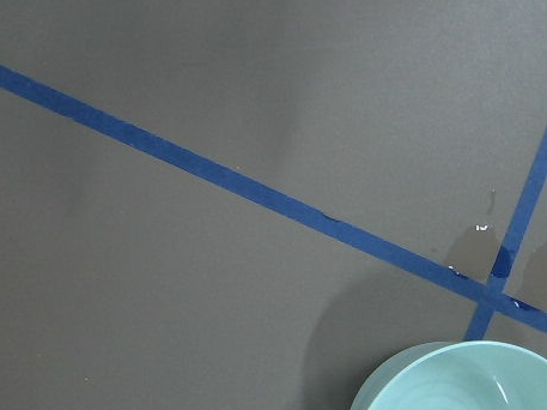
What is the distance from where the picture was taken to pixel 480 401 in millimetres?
288

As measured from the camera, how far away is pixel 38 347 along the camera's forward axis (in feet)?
0.88

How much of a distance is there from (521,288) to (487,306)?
2.1 cm

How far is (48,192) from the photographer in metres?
0.27

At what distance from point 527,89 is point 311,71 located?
116 millimetres

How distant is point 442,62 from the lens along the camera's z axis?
0.957ft

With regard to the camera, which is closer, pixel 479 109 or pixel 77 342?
pixel 77 342

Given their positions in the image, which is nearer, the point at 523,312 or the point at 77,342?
the point at 77,342

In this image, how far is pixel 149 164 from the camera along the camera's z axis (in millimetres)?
274

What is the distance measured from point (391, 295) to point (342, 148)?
3.15 inches

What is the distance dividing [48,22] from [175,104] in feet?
0.24

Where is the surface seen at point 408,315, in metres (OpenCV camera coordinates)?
(0.070, 0.057, 0.291)

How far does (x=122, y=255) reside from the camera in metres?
0.27

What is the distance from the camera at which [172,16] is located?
0.28 meters

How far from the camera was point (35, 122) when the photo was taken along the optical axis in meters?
0.27

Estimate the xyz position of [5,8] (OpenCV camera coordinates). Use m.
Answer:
(-0.131, -0.095, 0.265)

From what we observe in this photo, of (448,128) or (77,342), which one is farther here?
(448,128)

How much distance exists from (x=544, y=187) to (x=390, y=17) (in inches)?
4.76

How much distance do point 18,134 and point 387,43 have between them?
0.19 metres

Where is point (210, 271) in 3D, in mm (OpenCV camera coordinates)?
(-32, 33, 278)

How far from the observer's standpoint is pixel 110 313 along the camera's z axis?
27.3cm
